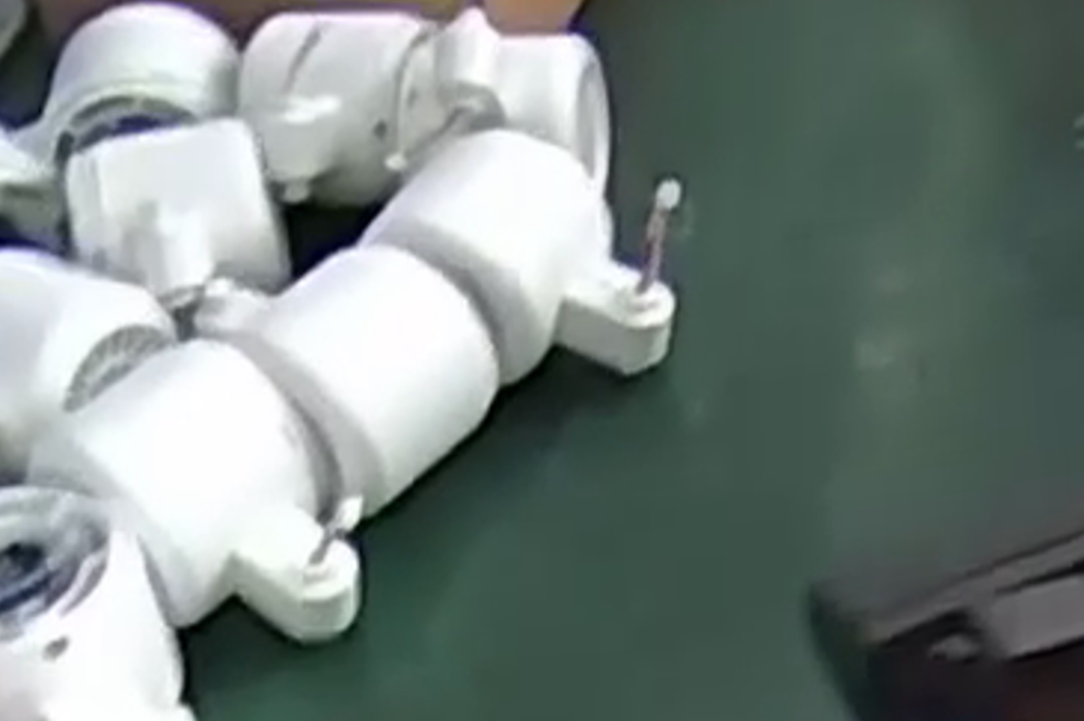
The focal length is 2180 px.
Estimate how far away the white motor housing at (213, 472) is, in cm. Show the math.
Edges: (105, 389), (347, 629)
Physical size ≈ 8.3 cm
Size in the image = √((347 − 105)² + (629 − 389)²) = 341 px
Depth = focal length × physical size / size in the image = 2180 × 8.3 / 341 = 53.1 cm
